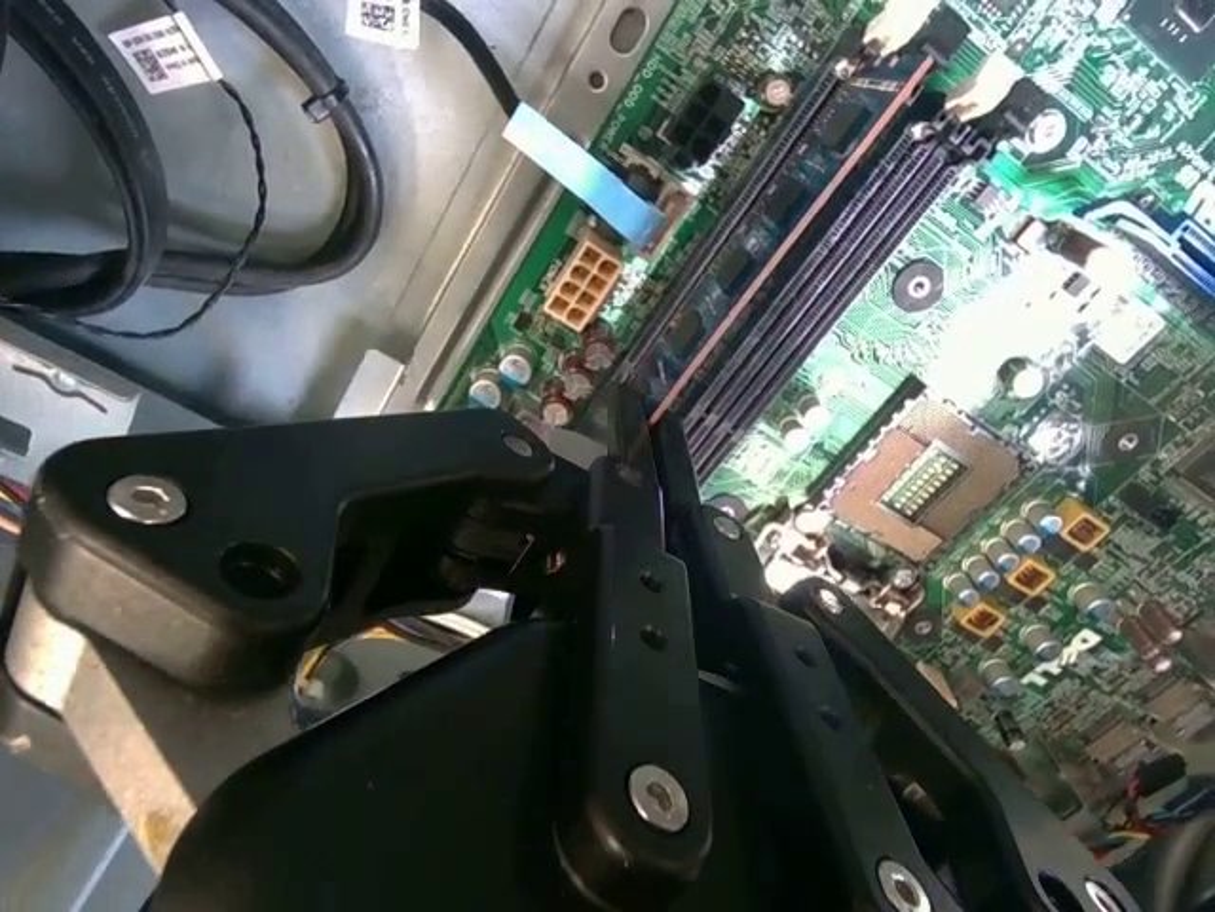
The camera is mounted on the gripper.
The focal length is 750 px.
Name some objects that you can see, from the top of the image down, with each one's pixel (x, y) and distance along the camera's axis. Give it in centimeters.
- thick black cable: [48, 31]; 13.1 cm
- thick black cable: [357, 227]; 17.5 cm
- blue and white wire: [1183, 244]; 16.1 cm
- green motherboard: [1003, 443]; 19.2 cm

